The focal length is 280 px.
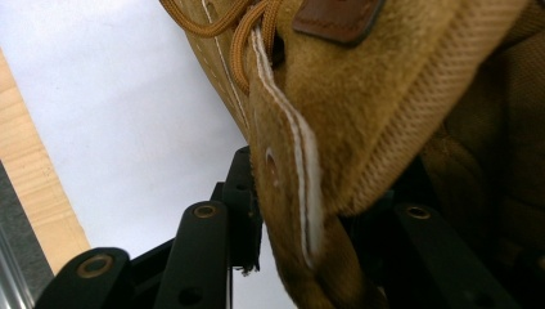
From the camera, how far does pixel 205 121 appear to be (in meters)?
0.197

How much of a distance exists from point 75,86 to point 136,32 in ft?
0.189

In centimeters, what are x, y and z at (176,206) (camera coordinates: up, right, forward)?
(-3.7, -6.8, 19.9)

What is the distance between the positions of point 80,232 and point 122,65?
131mm

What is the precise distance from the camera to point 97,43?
0.193m

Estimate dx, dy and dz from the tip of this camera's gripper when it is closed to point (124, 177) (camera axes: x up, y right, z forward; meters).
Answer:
(-0.008, -0.115, 0.084)

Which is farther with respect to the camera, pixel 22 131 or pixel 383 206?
pixel 22 131

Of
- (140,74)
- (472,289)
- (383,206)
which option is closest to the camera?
(472,289)

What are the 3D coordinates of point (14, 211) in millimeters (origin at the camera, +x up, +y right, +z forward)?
(-45, -206, 221)

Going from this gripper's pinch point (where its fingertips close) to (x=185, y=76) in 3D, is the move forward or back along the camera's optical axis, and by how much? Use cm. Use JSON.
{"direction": "forward", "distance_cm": 8.2}

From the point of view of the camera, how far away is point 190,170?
0.650 feet

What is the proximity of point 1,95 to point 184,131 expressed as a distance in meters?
0.144

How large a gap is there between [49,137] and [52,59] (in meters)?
0.054

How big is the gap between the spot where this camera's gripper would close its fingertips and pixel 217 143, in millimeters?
98

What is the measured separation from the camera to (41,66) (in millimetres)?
193

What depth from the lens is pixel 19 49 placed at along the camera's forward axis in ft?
0.633

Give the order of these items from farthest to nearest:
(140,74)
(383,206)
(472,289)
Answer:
(140,74) > (383,206) > (472,289)

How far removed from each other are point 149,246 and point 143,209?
2.7 centimetres

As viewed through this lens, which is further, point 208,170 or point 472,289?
point 208,170

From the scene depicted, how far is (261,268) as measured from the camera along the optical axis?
201mm

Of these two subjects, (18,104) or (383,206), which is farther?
(18,104)

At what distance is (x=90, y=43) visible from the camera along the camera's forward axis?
0.193m

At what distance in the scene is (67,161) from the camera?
196 mm

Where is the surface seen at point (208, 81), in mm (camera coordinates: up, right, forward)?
(51, -45, 195)

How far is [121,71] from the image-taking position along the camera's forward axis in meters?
0.194

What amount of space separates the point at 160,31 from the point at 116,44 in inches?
1.26

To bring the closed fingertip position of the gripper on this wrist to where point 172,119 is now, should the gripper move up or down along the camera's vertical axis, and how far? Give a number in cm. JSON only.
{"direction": "up", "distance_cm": 3.3}
